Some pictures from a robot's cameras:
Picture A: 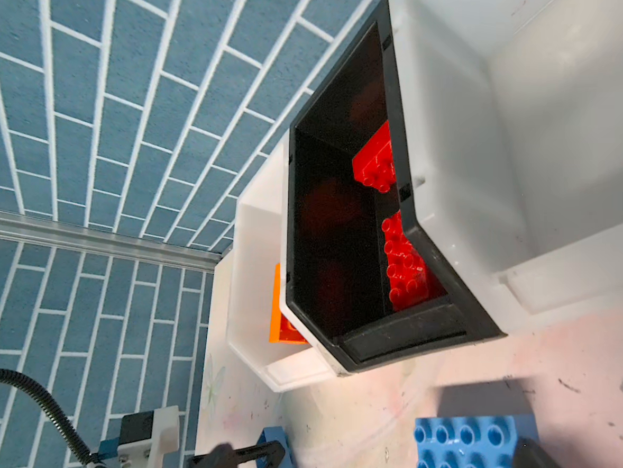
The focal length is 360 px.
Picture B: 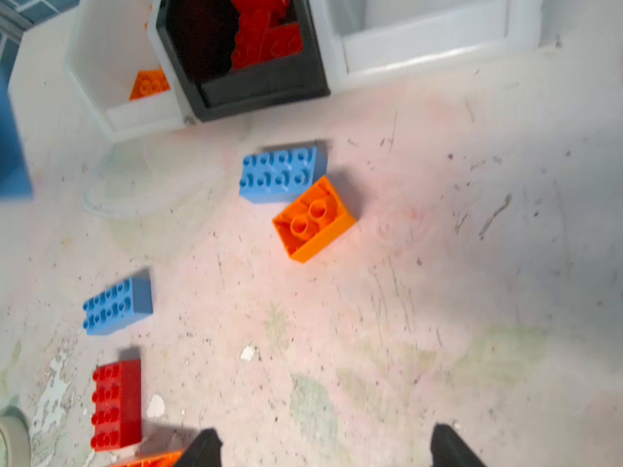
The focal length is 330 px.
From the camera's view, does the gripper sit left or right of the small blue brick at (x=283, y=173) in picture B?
right
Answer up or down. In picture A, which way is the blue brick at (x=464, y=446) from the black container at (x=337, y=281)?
down
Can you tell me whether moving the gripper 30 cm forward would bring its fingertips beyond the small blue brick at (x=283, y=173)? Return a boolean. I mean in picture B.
True
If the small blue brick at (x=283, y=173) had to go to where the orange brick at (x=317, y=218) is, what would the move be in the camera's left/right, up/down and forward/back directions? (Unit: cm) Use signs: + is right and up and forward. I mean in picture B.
[2.4, -3.2, -1.6]
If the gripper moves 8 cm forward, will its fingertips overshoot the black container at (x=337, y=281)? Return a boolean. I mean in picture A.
False
